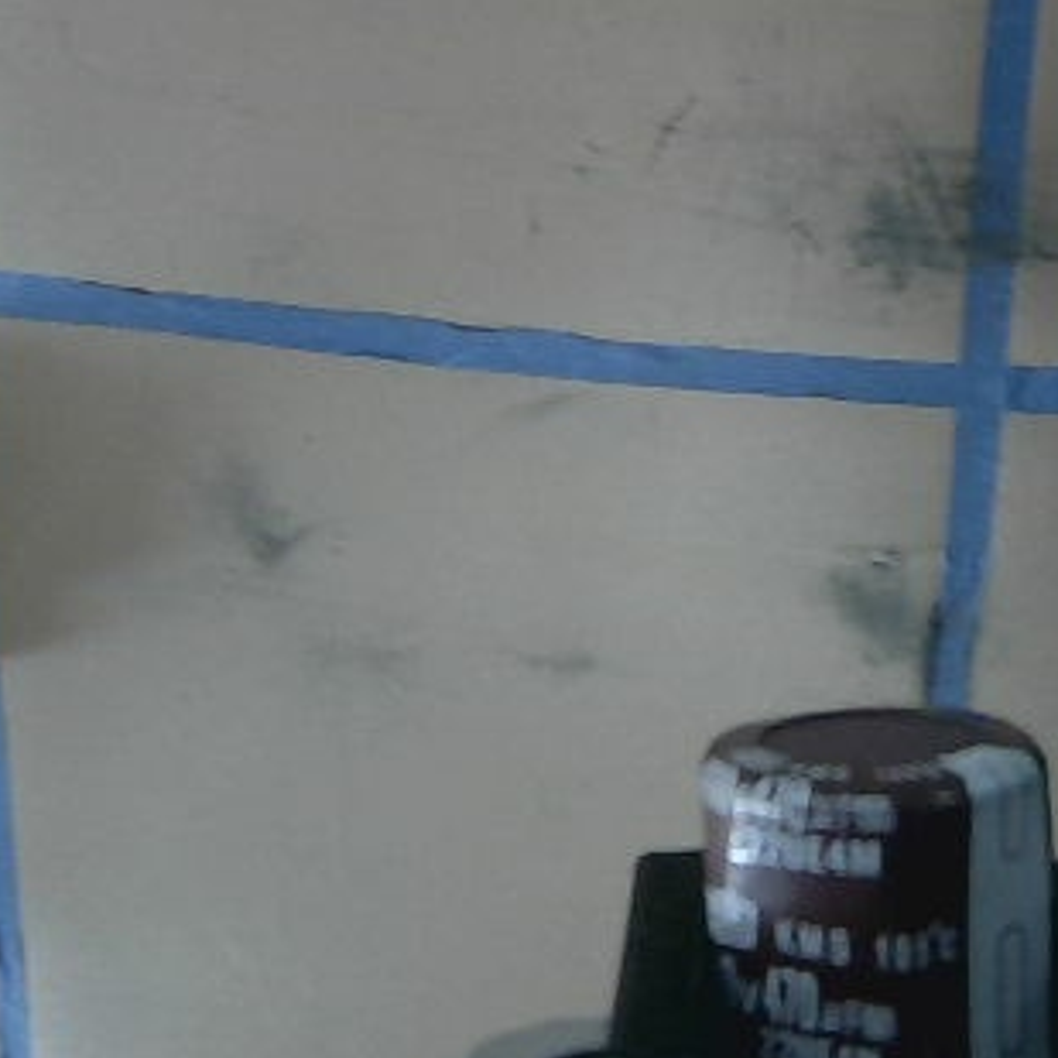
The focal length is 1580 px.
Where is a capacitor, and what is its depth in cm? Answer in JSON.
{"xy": [878, 837], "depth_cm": 13.3}
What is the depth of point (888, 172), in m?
0.332
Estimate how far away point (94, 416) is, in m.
0.378
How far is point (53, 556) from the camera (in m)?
0.390
